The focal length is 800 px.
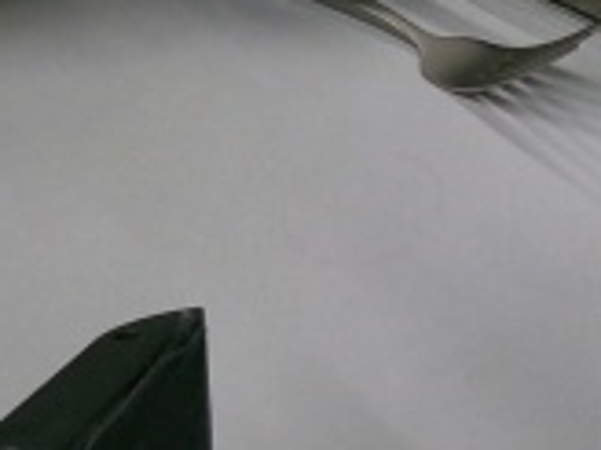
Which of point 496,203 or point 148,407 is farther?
point 496,203

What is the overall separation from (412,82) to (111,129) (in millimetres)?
85

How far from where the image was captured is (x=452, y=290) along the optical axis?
169 mm

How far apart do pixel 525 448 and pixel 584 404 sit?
15 millimetres

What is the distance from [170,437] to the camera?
0.084 metres

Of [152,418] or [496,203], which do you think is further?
[496,203]

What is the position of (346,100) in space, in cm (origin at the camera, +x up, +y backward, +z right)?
(3.4, -22.6, 1.4)

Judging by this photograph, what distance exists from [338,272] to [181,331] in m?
0.093

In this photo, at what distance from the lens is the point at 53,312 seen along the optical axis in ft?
0.627

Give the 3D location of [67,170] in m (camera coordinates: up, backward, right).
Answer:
(0.014, -0.229, -0.061)

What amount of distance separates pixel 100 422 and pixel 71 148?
0.573 ft

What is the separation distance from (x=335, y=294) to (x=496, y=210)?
0.141 ft

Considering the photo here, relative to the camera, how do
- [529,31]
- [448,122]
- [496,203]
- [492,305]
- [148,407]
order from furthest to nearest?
1. [529,31]
2. [448,122]
3. [496,203]
4. [492,305]
5. [148,407]

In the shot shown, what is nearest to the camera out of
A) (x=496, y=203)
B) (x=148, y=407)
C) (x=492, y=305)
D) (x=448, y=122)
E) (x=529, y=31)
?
(x=148, y=407)

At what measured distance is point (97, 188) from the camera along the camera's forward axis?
22.0 centimetres

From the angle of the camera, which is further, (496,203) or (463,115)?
(463,115)

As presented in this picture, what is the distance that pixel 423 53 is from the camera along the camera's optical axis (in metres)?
0.234

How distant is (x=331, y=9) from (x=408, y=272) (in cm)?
11.7

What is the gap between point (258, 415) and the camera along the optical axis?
0.520 feet

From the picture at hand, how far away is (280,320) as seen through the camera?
175 mm

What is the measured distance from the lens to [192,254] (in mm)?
195

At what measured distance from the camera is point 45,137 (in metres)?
0.243

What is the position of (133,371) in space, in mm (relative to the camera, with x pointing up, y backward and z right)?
(-14, -80, -16)
